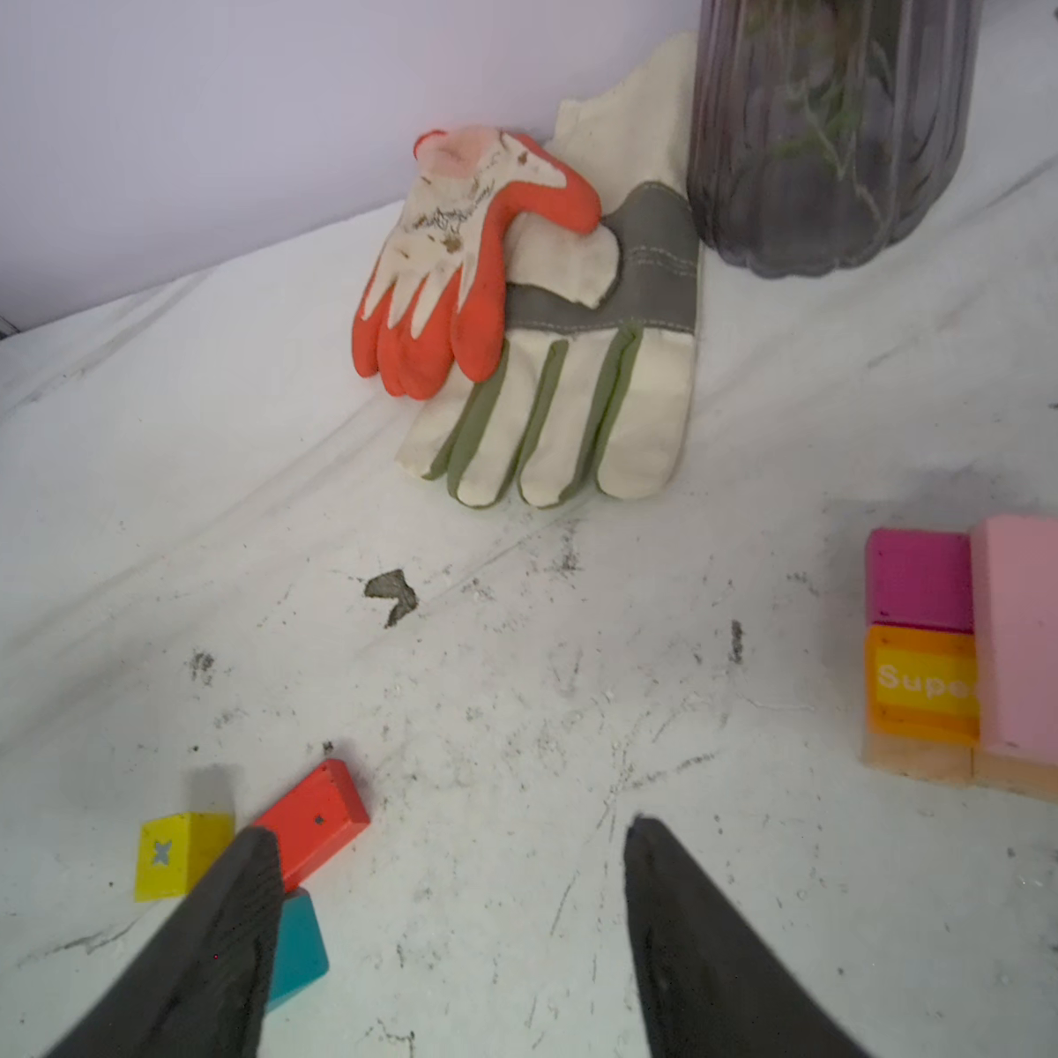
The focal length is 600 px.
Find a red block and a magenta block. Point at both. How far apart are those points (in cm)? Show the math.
Red block: pixel (316, 821), depth ~ 25.1 cm
Magenta block: pixel (915, 563), depth ~ 18.4 cm
Gap across the image ~ 22.6 cm
Depth gap = 25.1 - 18.4 = 6.7 cm
Straight-line distance = sqrt(gap across the image**2 + depth gap**2) = sqrt(22.6**2 + 6.7**2) = 23.6 cm
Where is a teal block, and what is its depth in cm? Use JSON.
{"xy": [304, 964], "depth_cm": 23.7}
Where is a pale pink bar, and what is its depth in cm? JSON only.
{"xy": [1056, 592], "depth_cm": 15.5}
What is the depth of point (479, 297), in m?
0.311
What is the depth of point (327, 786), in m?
0.254
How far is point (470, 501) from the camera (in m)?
0.287
